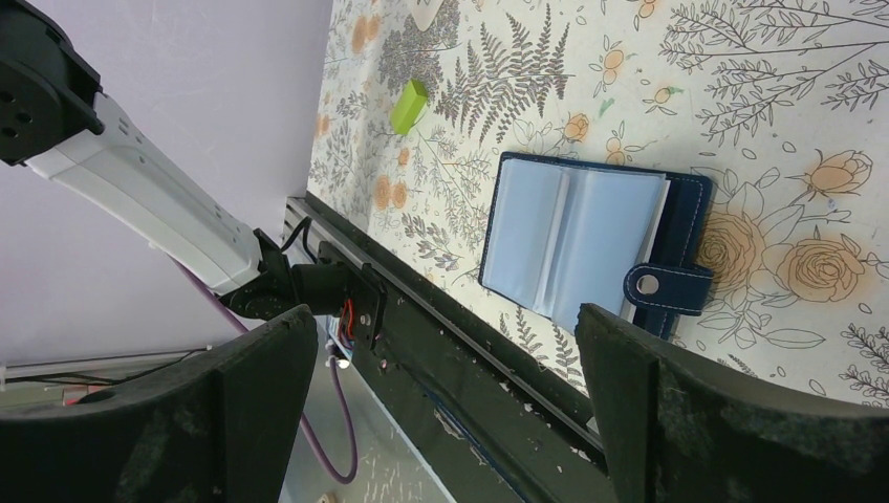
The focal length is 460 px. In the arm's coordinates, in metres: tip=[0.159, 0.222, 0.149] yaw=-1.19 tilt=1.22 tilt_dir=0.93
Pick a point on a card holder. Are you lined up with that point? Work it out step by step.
Card holder: pixel (665, 282)
Spot straight below the gripper: (642, 302)
Offset right in the image ≈ 0.008 m
Offset up in the image ≈ 0.009 m
Image right, in the arm's axes = (cos(yaw), sin(yaw)) = (cos(-1.19), sin(-1.19)) = (0.372, -0.928)
Image up, in the arm's axes = (-sin(yaw), cos(yaw)) = (0.928, 0.372)
Move = offset right × image right + offset up × image up = 0.008 × (0.372, -0.928) + 0.009 × (0.928, 0.372) = (0.011, -0.004) m
New position = tip + move = (0.159, 0.222) + (0.011, -0.004) = (0.170, 0.218) m
Length of the move = √(0.011² + (-0.004)²) = 0.012 m
Lined up (within 0.02 m)? 0.012 < 0.02, so yes
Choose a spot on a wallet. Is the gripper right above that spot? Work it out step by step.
Wallet: pixel (560, 209)
Spot straight below the gripper: (642, 302)
Offset right in the image ≈ -0.067 m
Offset up in the image ≈ 0.055 m
Image right, in the arm's axes = (cos(yaw), sin(yaw)) = (cos(-1.19), sin(-1.19)) = (0.372, -0.928)
Image up, in the arm's axes = (-sin(yaw), cos(yaw)) = (0.928, 0.372)
Move = offset right × image right + offset up × image up = -0.067 × (0.372, -0.928) + 0.055 × (0.928, 0.372) = (0.026, 0.083) m
New position = tip + move = (0.159, 0.222) + (0.026, 0.083) = (0.185, 0.305) m
Length of the move = √(0.026² + 0.083²) = 0.087 m
Lined up (within 0.02 m)? 0.087 ≥ 0.02, so no
